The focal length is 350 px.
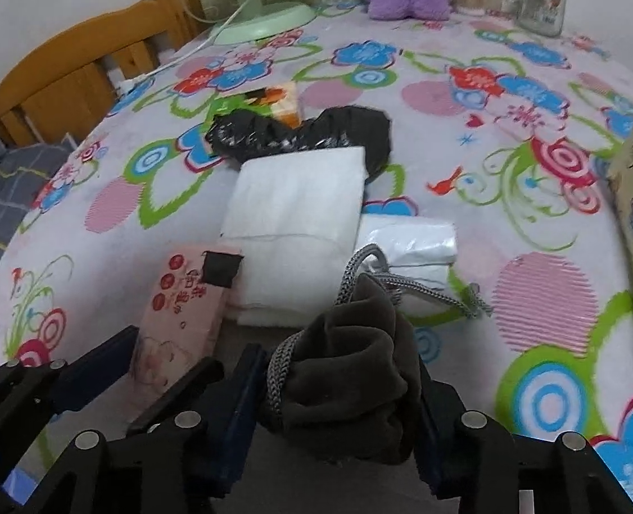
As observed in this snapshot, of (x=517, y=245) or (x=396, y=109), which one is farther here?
(x=396, y=109)

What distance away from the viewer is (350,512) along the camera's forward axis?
10.2cm

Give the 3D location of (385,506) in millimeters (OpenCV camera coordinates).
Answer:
(25, 91, 101)

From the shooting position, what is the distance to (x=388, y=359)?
83 mm

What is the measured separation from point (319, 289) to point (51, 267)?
0.218m

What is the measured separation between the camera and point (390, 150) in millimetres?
214

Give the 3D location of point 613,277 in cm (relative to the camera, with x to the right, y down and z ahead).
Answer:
(15.7, 0.9, 13.4)

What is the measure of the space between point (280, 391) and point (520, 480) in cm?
7.2

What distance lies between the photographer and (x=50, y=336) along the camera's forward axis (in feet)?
0.560

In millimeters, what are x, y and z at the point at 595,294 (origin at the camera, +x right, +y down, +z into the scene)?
(139, 18, 131)

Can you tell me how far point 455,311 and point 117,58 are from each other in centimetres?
82.7

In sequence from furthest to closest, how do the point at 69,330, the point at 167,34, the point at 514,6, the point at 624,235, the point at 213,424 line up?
the point at 167,34 → the point at 514,6 → the point at 69,330 → the point at 624,235 → the point at 213,424

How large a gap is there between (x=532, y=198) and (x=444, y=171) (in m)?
0.056

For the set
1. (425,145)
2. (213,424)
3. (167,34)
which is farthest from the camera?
(167,34)

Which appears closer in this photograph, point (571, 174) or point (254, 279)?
point (254, 279)

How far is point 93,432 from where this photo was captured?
6.4cm

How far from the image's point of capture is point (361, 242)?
0.484ft

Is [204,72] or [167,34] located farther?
[167,34]

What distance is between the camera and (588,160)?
0.186 m

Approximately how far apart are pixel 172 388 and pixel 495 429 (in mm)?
104

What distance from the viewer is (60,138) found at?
2.508ft

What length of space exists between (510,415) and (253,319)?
0.372 ft

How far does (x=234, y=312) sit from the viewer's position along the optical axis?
0.144 meters
